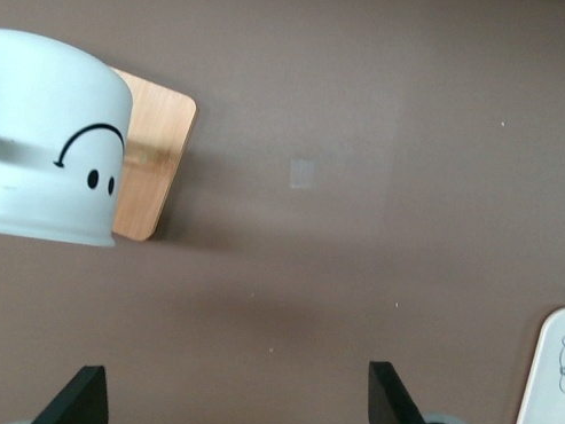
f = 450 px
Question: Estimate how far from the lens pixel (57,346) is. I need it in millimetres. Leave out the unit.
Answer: 479

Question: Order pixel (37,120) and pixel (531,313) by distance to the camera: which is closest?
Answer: pixel (37,120)

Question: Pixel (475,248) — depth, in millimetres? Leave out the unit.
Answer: 479

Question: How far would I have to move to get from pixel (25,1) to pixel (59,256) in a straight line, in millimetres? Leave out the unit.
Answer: 268

